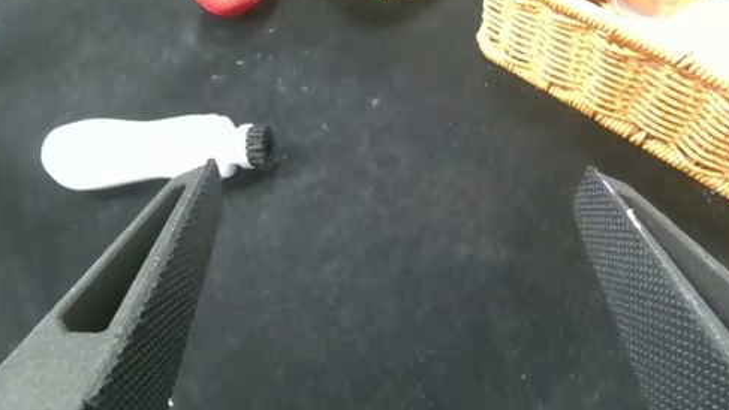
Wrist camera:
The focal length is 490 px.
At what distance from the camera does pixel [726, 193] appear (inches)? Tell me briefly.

The distance between the lens and pixel [726, 193] is 9.7 inches.

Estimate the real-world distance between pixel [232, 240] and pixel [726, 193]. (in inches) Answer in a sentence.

The direct distance between pixel [232, 240] and pixel [726, 193] works out to 10.5 inches.

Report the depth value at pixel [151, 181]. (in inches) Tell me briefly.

Pixel [151, 181] has a depth from the camera of 12.7 inches.

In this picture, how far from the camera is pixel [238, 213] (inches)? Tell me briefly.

The z-distance from the camera to pixel [238, 213] is 11.7 inches.

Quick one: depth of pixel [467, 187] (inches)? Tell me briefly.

The distance between the lens and pixel [467, 187] is 10.9 inches.

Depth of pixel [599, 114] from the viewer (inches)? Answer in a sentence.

The distance between the camera and pixel [599, 114] comes out to 11.0 inches.

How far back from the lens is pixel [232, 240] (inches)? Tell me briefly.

The picture puts pixel [232, 240] at a depth of 11.4 inches.

